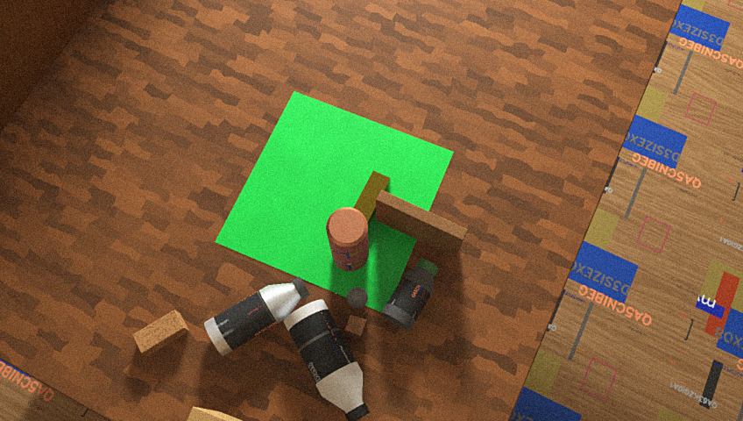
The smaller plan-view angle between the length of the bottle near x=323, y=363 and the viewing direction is 28°.
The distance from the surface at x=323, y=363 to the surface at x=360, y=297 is 4.2in.
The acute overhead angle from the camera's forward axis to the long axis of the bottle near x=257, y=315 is 60°.
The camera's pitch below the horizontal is 71°.
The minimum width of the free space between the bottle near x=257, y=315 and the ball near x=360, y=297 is 2.0in.
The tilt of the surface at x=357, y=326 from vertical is 90°.
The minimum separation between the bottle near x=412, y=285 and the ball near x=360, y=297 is 1.0in.
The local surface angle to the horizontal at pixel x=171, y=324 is 0°.
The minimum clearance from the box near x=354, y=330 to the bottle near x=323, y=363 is 0.2in.
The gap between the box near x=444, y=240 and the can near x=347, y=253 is 1.5in.
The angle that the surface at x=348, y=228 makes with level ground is 0°.
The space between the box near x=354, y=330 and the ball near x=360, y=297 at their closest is 0.6in.
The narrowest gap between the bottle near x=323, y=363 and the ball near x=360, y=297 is 1.2in.
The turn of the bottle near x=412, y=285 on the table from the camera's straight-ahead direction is 32°.
